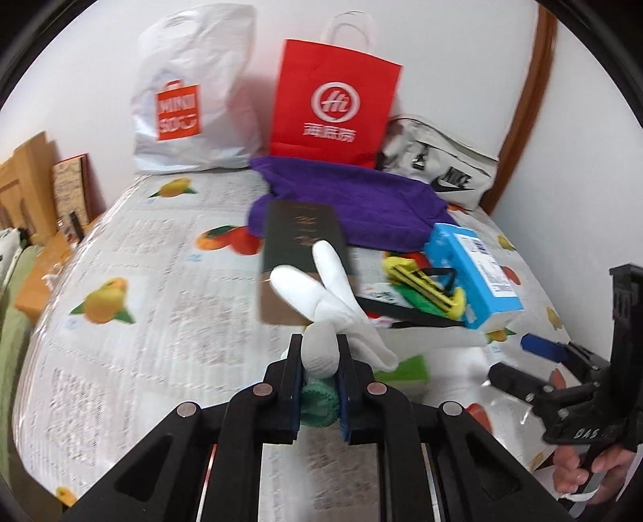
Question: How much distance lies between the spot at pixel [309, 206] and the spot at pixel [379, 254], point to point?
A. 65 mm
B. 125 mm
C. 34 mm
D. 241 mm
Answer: B.

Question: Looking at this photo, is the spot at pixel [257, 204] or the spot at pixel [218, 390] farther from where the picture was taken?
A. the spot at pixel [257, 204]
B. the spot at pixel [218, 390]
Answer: A.

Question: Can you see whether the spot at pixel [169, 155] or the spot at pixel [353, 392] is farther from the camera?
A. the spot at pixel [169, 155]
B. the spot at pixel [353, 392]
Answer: A.

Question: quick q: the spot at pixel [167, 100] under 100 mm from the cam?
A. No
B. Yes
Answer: A.

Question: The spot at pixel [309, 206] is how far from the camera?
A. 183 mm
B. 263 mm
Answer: B.

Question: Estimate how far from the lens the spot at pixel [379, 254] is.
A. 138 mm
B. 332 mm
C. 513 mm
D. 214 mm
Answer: B.

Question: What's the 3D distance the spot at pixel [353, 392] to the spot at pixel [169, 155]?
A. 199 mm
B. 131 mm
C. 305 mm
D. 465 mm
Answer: D.

